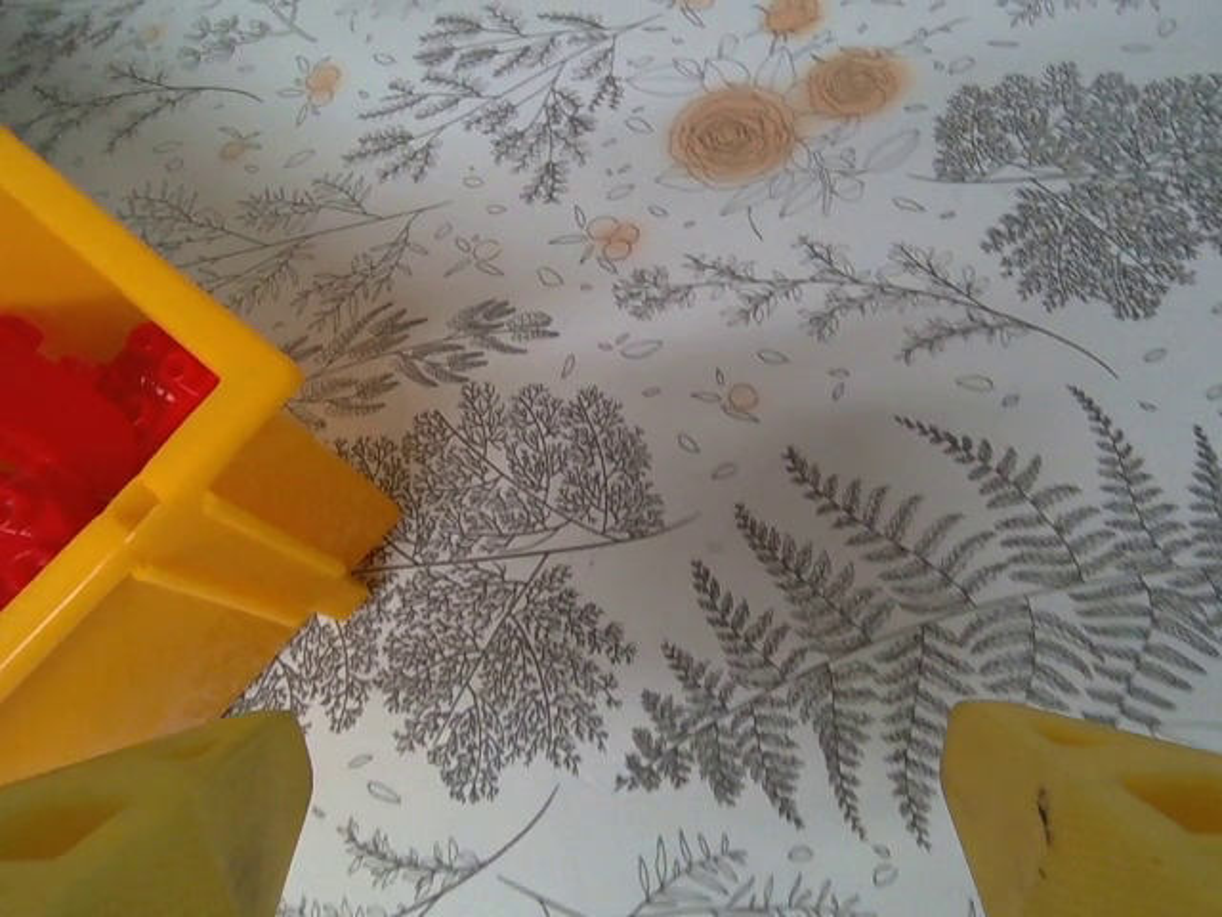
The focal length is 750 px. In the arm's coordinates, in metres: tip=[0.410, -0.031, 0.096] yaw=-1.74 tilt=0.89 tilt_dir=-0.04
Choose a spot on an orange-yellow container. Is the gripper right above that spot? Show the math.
Orange-yellow container: at (235, 539)
Spot straight below the gripper: (680, 770)
Gap right in the picture ≈ -0.074 m
Gap up in the picture ≈ 0.038 m
Picture right, in the arm's axes = (cos(yaw), sin(yaw)) = (cos(-1.74), sin(-1.74)) = (-0.168, -0.986)
Picture up, in the arm's axes = (-sin(yaw), cos(yaw)) = (0.986, -0.168)
Move = gap right × picture right + gap up × picture up = -0.074 × (-0.168, -0.986) + 0.038 × (0.986, -0.168) = (0.050, 0.067) m
Goal = tip + move = (0.410, -0.031) + (0.050, 0.067) = (0.460, 0.036) m
Length of the move = √(0.050² + 0.067²) = 0.084 m
Lined up (within 0.02 m)? 0.084 ≥ 0.02, so no
